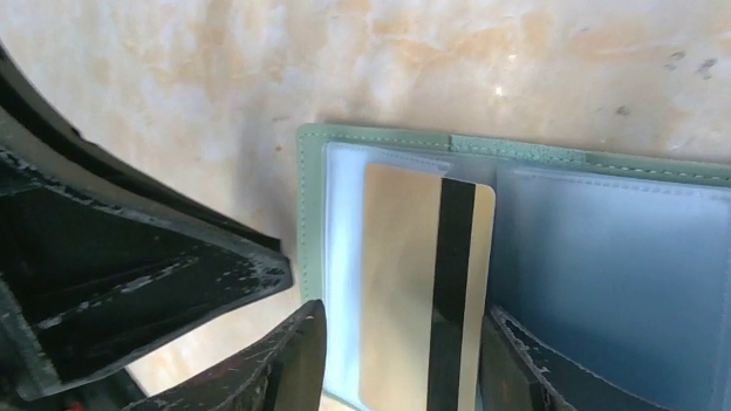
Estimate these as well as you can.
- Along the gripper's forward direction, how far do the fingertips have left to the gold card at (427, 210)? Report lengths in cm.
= 1.4
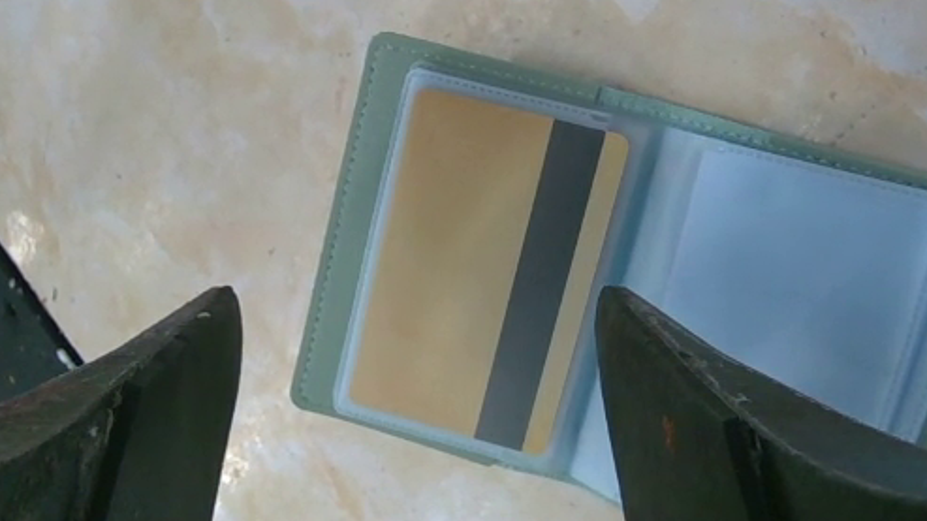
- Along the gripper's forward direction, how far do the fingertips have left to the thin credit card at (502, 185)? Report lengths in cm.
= 5.1
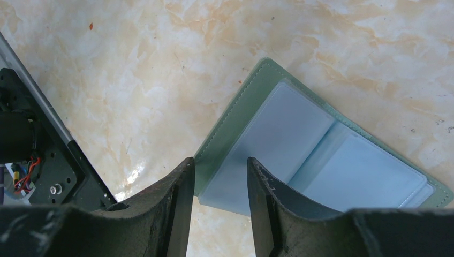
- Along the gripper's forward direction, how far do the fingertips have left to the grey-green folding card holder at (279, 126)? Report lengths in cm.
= 1.8
